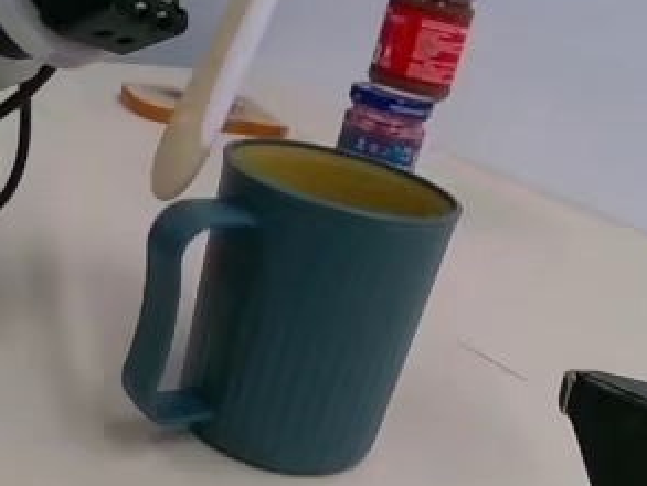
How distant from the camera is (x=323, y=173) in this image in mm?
313

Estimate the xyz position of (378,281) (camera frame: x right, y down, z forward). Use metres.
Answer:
(0.016, 0.012, 0.267)

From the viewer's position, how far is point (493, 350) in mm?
431

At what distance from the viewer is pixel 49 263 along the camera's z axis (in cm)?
39.8

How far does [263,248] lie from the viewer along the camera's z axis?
264 mm

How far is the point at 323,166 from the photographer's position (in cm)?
31.4

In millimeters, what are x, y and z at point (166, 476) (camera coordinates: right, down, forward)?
(-50, 74, 270)

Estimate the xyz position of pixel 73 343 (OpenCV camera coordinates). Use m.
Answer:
(-0.098, 0.039, 0.336)

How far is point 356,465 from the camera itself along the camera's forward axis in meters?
0.30

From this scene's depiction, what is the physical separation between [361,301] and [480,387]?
0.14 m

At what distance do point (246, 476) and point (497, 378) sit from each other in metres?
0.16

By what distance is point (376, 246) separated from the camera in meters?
0.26

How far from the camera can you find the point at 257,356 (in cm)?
27.3

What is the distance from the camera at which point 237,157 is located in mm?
281
